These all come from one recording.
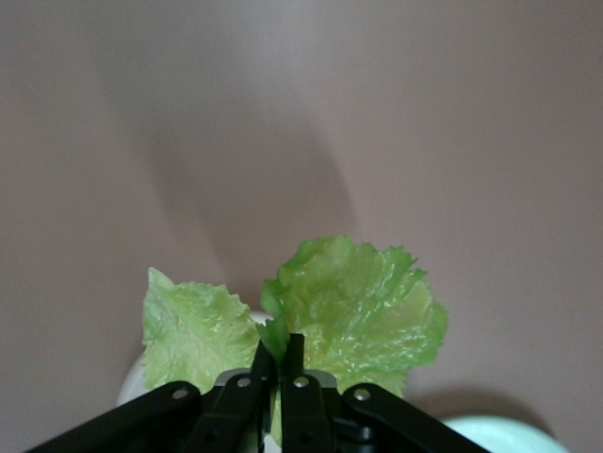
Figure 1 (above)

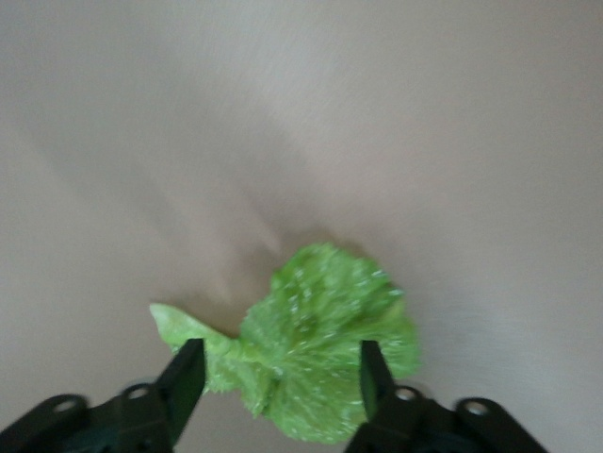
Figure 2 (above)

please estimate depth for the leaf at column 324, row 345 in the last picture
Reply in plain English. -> That's 22.8 centimetres.
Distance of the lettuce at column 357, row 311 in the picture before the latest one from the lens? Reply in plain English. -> It's roughly 16.4 centimetres from the lens.
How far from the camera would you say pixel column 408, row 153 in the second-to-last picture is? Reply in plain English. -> The depth is 30.1 centimetres.
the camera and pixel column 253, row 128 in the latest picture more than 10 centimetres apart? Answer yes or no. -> yes
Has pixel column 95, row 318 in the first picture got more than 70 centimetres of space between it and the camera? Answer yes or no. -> no
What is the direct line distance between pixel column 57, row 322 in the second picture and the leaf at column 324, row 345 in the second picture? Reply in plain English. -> approx 18.3 centimetres
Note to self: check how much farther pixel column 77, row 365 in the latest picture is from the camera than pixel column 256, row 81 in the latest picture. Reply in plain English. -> Around 4.0 centimetres deeper.
